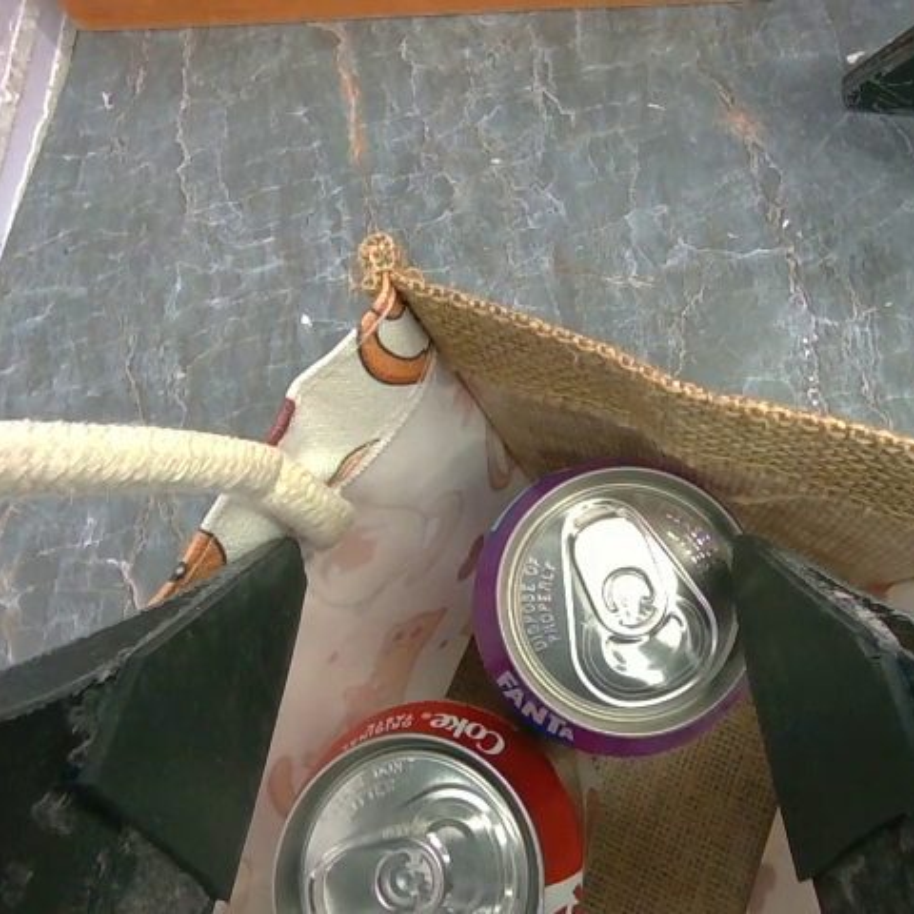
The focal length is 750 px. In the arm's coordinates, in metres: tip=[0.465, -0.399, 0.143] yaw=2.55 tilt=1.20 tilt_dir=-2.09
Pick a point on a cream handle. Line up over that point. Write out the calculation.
Cream handle: at (117, 467)
Where the gripper would land: (518, 555)
Offset right in the picture ≈ -0.041 m
Offset up in the picture ≈ 0.002 m
Picture right, in the arm's axes = (cos(yaw), sin(yaw)) = (cos(2.55), sin(2.55)) = (-0.830, 0.558)
Picture up, in the arm's axes = (-sin(yaw), cos(yaw)) = (-0.558, -0.830)
Move = offset right × picture right + offset up × picture up = -0.041 × (-0.830, 0.558) + 0.002 × (-0.558, -0.830) = (0.033, -0.025) m
New position = tip + move = (0.465, -0.399) + (0.033, -0.025) = (0.498, -0.424) m
Distance to move = √(0.033² + (-0.025)²) = 0.041 m
Lined up before the move (within 0.02 m)? 0.041 ≥ 0.02, so no
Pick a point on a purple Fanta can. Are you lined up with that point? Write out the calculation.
Purple Fanta can: at (619, 606)
Where the gripper would land: (518, 555)
Offset right in the picture ≈ 0.020 m
Offset up in the picture ≈ -0.010 m
Picture right, in the arm's axes = (cos(yaw), sin(yaw)) = (cos(2.55), sin(2.55)) = (-0.830, 0.558)
Picture up, in the arm's axes = (-sin(yaw), cos(yaw)) = (-0.558, -0.830)
Move = offset right × picture right + offset up × picture up = 0.020 × (-0.830, 0.558) + (-0.010) × (-0.558, -0.830) = (-0.011, 0.019) m
New position = tip + move = (0.465, -0.399) + (-0.011, 0.019) = (0.454, -0.380) m
Distance to move = √((-0.011)² + 0.019²) = 0.022 m
Lined up (within 0.02 m)? 0.022 ≥ 0.02, so no
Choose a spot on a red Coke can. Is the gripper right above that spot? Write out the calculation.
Red Coke can: at (421, 829)
Where the gripper would land: (518, 555)
Offset right in the picture ≈ -0.020 m
Offset up in the picture ≈ -0.053 m
Picture right, in the arm's axes = (cos(yaw), sin(yaw)) = (cos(2.55), sin(2.55)) = (-0.830, 0.558)
Picture up, in the arm's axes = (-sin(yaw), cos(yaw)) = (-0.558, -0.830)
Move = offset right × picture right + offset up × picture up = -0.020 × (-0.830, 0.558) + (-0.053) × (-0.558, -0.830) = (0.046, 0.033) m
New position = tip + move = (0.465, -0.399) + (0.046, 0.033) = (0.511, -0.366) m
Distance to move = √(0.046² + 0.033²) = 0.057 m
Lined up (within 0.02 m)? 0.057 ≥ 0.02, so no
